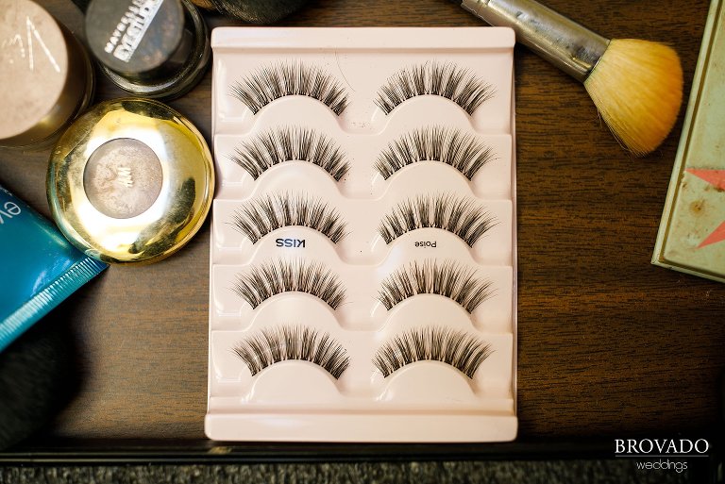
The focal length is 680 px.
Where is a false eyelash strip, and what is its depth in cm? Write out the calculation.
Location: (291, 152)
Opposite edges: (235, 150), (344, 153)
Apparent size = sqrt((344 - 235)^2 + (153 - 150)^2) = 109 px
True size ≈ 3.1 cm
Distance from the camera = focal length * true size / apparent size = 680 * 3.1 / 109 = 19.3 cm
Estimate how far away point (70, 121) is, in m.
0.187
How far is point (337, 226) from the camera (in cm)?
19.1
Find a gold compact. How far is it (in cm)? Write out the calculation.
Location: (130, 181)
Opposite edges: (59, 226), (200, 136)
Apparent size = sqrt((200 - 59)^2 + (226 - 136)^2) = 167 px
True size ≈ 4.6 cm
Distance from the camera = focal length * true size / apparent size = 680 * 4.6 / 167 = 18.7 cm
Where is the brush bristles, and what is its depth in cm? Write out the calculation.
Location: (637, 91)
Opposite edges: (631, 39), (645, 154)
Apparent size = sqrt((645 - 631)^2 + (154 - 39)^2) = 116 px
True size ≈ 3.2 cm
Distance from the camera = focal length * true size / apparent size = 680 * 3.2 / 116 = 18.8 cm
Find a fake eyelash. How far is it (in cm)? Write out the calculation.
Location: (435, 151)
Opposite edges: (380, 153), (492, 149)
Apparent size = sqrt((492 - 380)^2 + (153 - 149)^2) = 112 px
True size ≈ 3.2 cm
Distance from the camera = focal length * true size / apparent size = 680 * 3.2 / 112 = 19.4 cm
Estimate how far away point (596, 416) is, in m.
0.193
